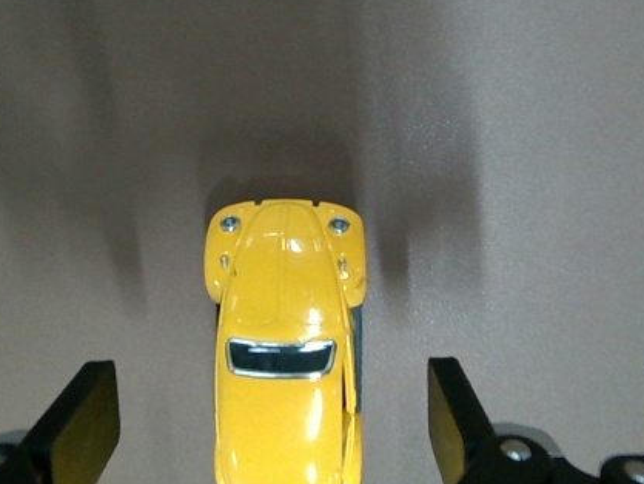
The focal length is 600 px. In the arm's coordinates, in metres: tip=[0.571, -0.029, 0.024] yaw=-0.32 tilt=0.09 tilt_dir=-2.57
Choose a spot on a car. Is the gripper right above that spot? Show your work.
Car: pixel (282, 369)
Where the gripper would land: (274, 372)
Error right in the image ≈ 0.005 m
Error up in the image ≈ 0.011 m
Image right, in the arm's axes = (cos(yaw), sin(yaw)) = (cos(-0.32), sin(-0.32)) = (0.949, -0.315)
Image up, in the arm's axes = (-sin(yaw), cos(yaw)) = (0.315, 0.949)
Move = error right × image right + error up × image up = 0.005 × (0.949, -0.315) + 0.011 × (0.315, 0.949) = (0.008, 0.009) m
Target = tip + move = (0.571, -0.029) + (0.008, 0.009) = (0.579, -0.020) m
Distance to move = √(0.008² + 0.009²) = 0.012 m
Lined up (within 0.02 m)? 0.012 < 0.02, so yes
